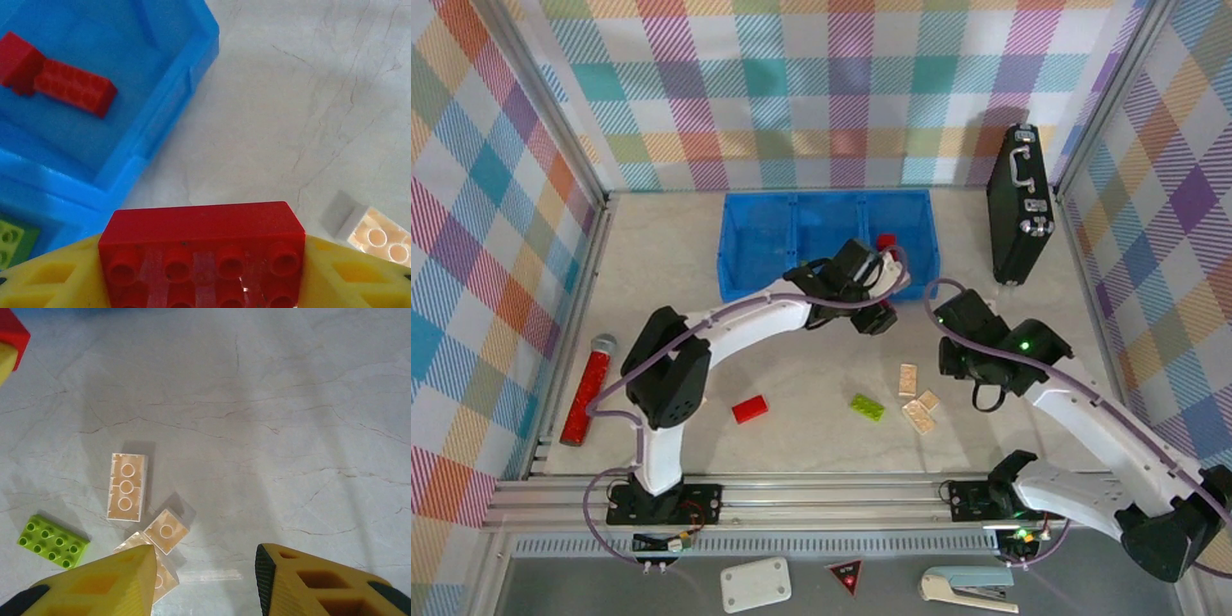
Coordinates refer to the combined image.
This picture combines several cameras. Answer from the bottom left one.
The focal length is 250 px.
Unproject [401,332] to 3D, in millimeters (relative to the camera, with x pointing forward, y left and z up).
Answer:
(268, -212, 140)

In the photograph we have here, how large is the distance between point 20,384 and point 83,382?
0.067 metres

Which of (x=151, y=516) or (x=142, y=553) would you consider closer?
(x=142, y=553)

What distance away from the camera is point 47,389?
0.264m

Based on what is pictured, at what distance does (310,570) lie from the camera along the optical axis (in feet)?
0.230

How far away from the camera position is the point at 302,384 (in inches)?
10.45

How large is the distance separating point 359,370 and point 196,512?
0.753ft

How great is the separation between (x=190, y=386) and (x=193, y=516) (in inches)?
5.35

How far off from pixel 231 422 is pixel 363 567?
7.96 inches

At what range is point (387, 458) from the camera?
0.263 meters

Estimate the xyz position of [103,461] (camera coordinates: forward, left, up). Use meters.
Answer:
(0.262, 0.103, 0.001)

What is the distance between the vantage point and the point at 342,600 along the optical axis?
0.058 meters

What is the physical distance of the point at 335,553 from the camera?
0.259m

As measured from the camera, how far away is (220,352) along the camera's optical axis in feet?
0.873

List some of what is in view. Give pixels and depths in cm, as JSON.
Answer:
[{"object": "green lego", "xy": [53, 541], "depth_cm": 24.9}]

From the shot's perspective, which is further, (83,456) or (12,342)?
(83,456)

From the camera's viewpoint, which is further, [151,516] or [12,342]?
[151,516]

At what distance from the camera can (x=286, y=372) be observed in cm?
26.6
